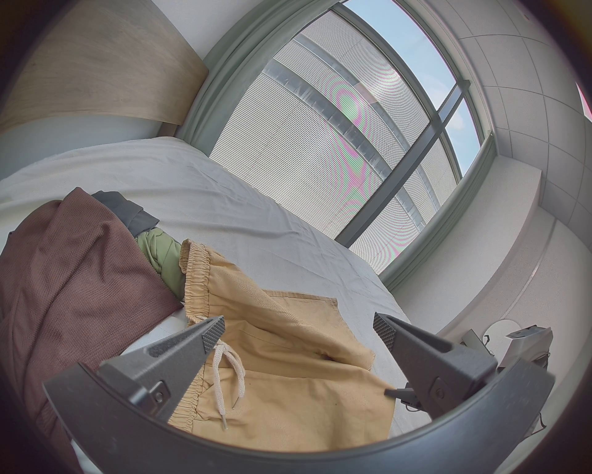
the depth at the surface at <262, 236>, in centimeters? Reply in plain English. The surface at <262, 236> lies at roughly 56.0 centimeters from the camera.
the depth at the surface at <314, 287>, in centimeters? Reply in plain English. The surface at <314, 287> lies at roughly 51.4 centimeters from the camera.
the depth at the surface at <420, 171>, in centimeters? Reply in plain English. The surface at <420, 171> lies at roughly 127.0 centimeters from the camera.
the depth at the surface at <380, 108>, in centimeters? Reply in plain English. The surface at <380, 108> lies at roughly 101.7 centimeters from the camera.
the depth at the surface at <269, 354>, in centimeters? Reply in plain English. The surface at <269, 354> lies at roughly 20.1 centimeters from the camera.
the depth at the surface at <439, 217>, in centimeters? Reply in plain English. The surface at <439, 217> lies at roughly 141.5 centimeters from the camera.
